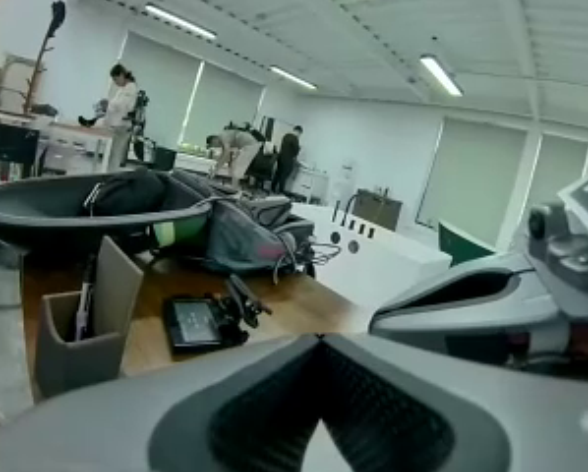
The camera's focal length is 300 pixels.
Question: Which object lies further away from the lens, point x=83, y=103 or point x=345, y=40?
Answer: point x=83, y=103

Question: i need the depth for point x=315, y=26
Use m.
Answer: 3.23 m

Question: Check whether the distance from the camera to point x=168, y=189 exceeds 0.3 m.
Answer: yep

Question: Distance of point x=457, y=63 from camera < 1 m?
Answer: nope

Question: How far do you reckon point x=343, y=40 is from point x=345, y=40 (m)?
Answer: 0.03 m

